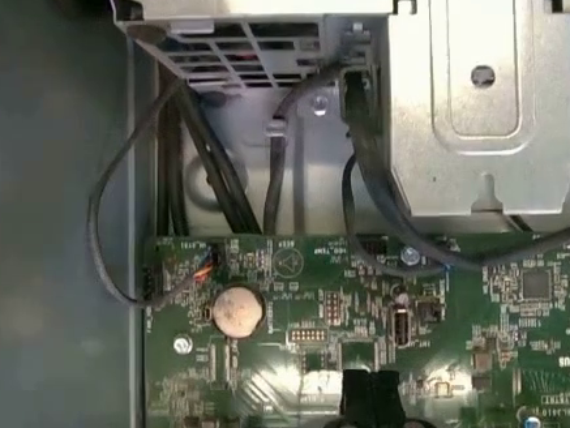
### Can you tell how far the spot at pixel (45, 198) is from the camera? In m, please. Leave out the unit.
0.151

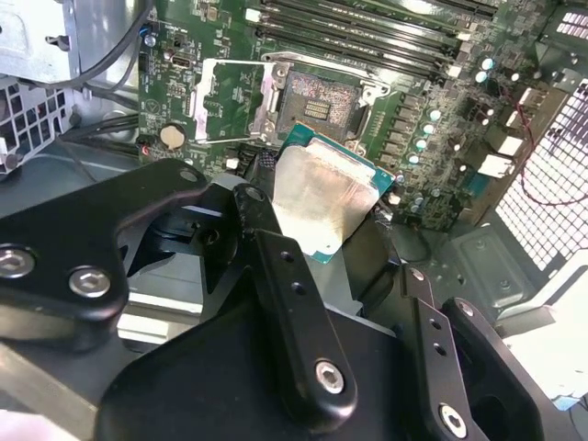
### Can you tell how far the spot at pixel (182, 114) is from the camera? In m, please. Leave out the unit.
0.301

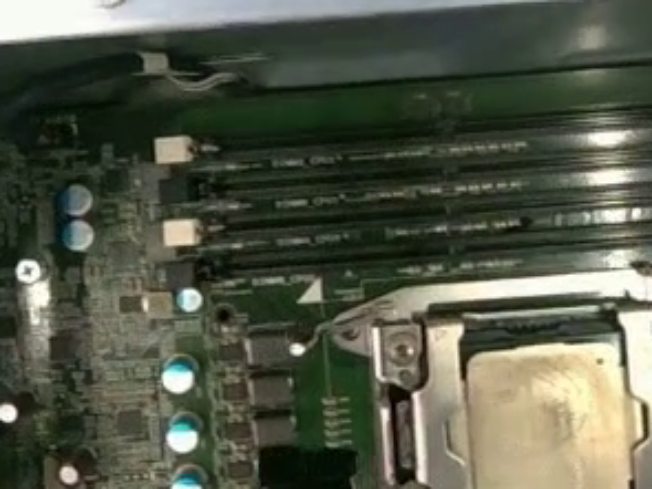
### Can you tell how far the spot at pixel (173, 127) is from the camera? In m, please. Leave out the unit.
0.224

